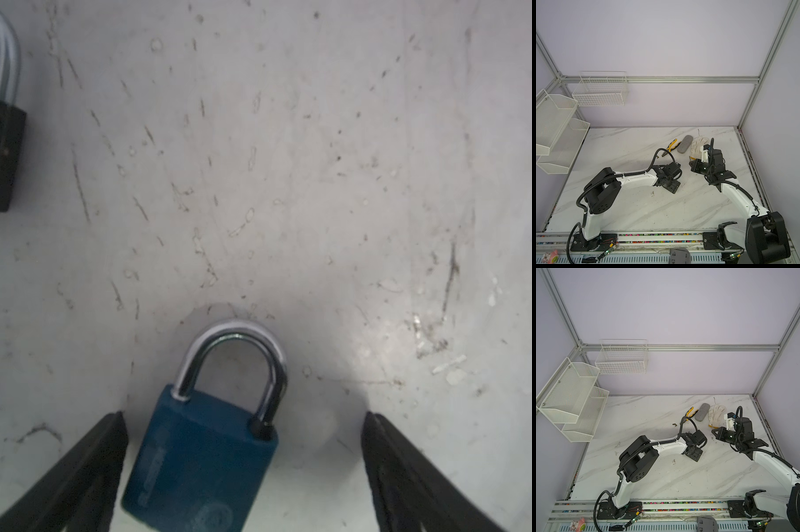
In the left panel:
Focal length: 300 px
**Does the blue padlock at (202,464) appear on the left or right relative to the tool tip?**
left

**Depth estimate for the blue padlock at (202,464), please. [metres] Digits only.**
0.084

